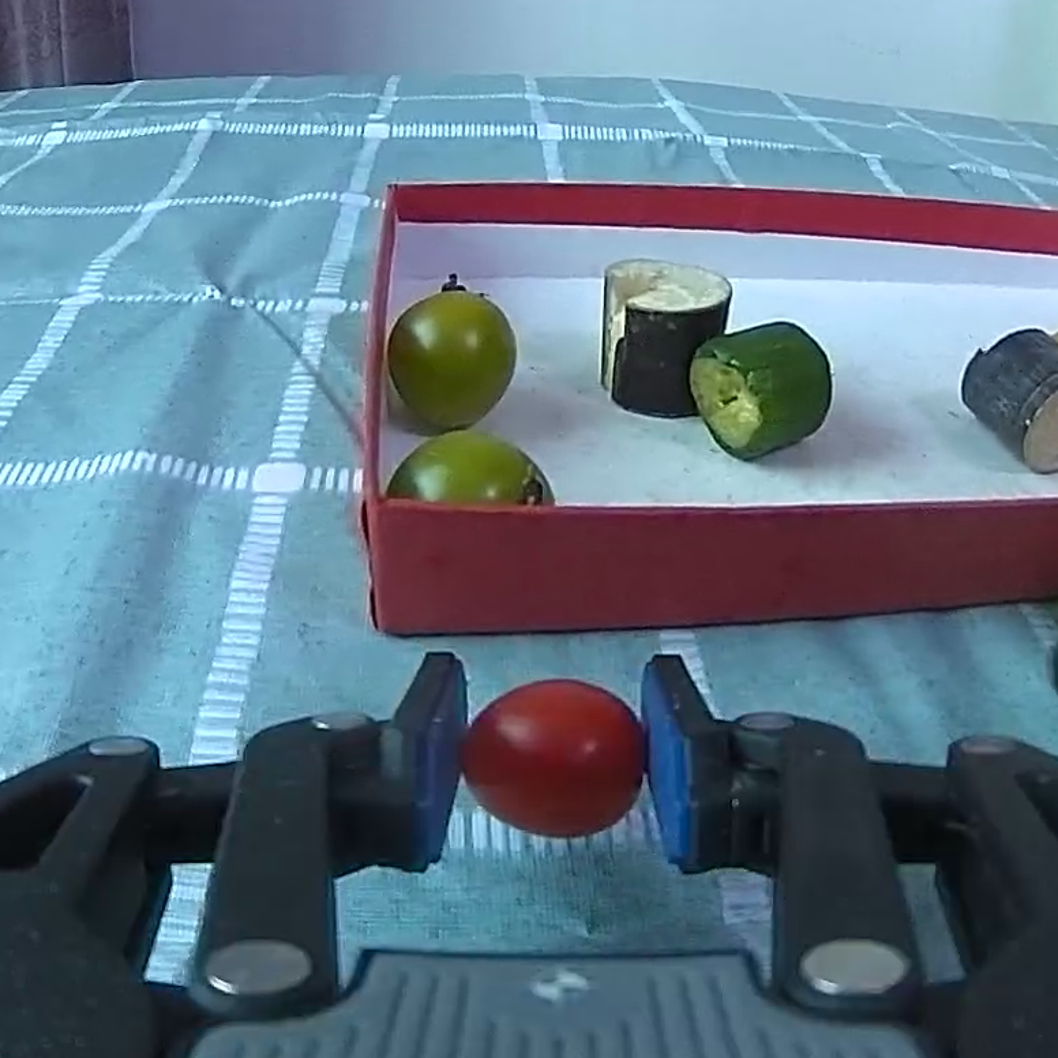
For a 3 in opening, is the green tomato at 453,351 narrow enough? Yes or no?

Yes.

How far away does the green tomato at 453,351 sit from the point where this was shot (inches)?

10.2 in.

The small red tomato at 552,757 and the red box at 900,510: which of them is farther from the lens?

The red box.

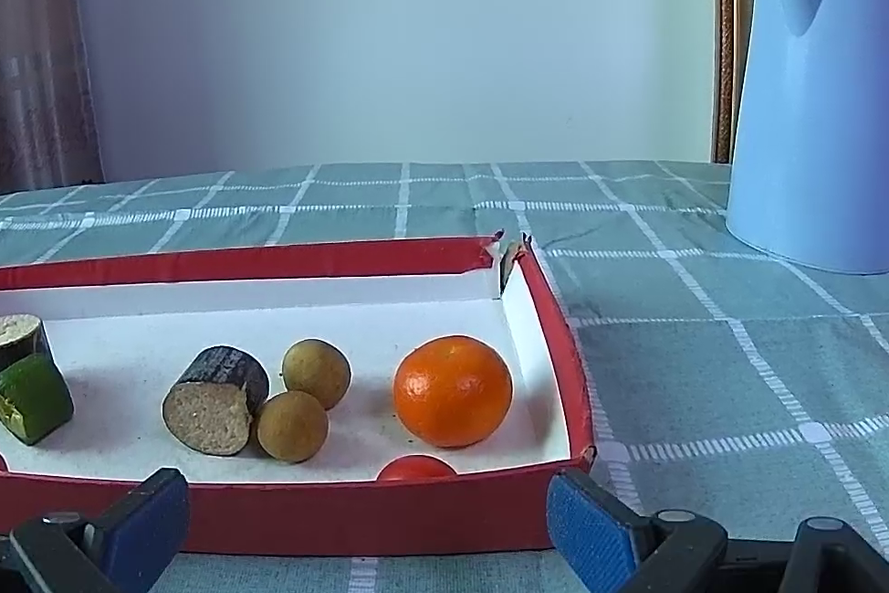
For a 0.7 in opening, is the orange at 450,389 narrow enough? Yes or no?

No.

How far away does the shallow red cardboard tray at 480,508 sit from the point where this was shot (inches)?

7.5 in.

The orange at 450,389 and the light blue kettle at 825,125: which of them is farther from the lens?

The light blue kettle.

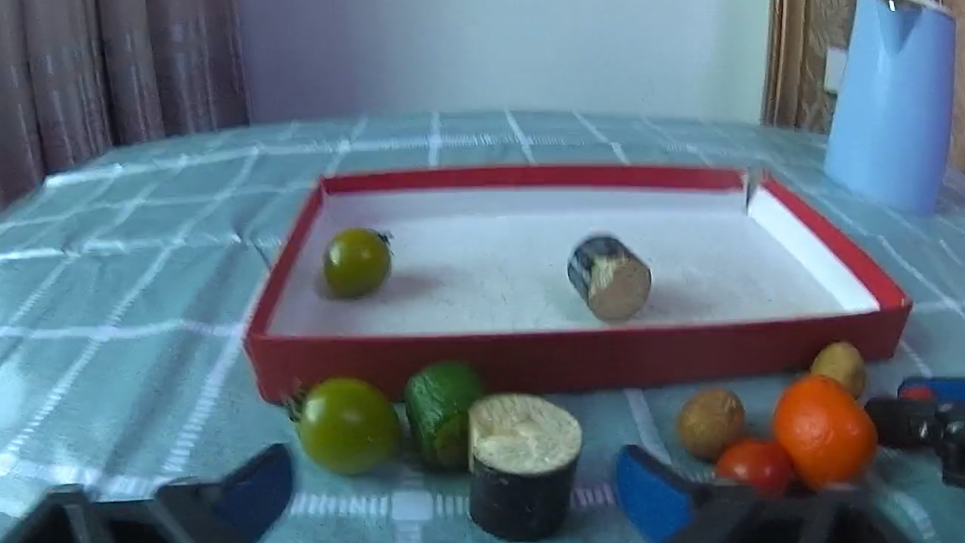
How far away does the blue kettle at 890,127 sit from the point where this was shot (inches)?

16.2 in.

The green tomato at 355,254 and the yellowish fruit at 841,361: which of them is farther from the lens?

The green tomato.

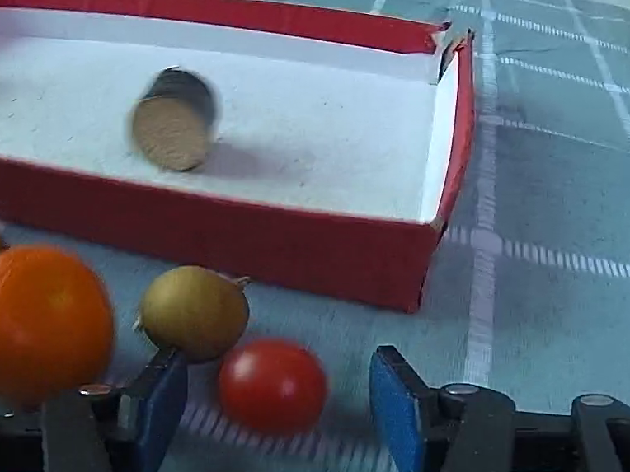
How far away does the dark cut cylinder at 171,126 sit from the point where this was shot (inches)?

9.7 in.

